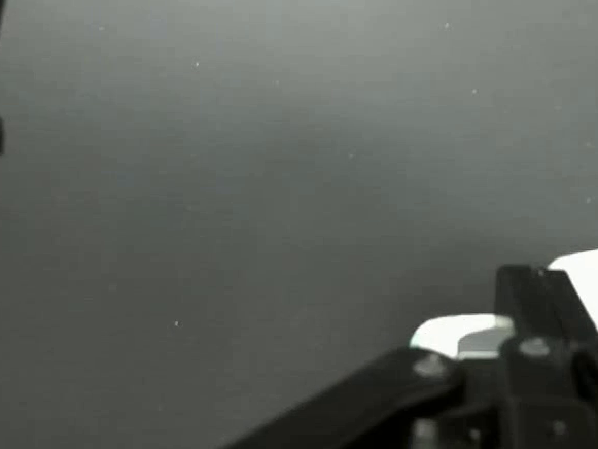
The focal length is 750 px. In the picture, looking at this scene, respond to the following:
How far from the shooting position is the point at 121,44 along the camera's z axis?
258 mm

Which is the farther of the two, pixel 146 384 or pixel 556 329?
pixel 146 384

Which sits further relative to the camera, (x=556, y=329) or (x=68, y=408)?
(x=68, y=408)

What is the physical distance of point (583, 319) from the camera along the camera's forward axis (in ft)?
0.446

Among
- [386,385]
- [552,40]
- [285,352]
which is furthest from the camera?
[285,352]

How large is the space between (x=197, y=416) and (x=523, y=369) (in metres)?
0.150

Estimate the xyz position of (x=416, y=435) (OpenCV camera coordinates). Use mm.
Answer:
(18, 32, 113)

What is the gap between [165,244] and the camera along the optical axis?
251mm

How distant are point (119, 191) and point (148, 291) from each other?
0.113 ft

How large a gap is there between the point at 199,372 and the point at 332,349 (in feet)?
0.146

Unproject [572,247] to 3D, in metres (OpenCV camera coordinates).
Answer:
(0.080, 0.007, 0.213)

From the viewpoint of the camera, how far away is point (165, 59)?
253 millimetres

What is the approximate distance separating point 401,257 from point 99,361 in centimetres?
10.5

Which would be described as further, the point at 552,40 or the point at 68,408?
the point at 68,408

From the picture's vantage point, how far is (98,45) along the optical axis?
0.260 metres

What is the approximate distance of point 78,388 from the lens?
0.848 ft

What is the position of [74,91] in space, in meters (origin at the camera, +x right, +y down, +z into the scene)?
(-0.073, -0.044, 0.262)

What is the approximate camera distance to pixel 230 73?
246 millimetres

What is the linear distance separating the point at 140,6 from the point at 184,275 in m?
0.089

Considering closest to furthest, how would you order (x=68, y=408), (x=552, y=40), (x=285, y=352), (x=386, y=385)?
1. (x=386, y=385)
2. (x=552, y=40)
3. (x=285, y=352)
4. (x=68, y=408)

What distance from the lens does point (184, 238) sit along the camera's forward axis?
249 millimetres

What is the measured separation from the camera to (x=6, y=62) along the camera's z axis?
0.886 feet

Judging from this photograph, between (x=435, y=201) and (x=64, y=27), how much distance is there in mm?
137
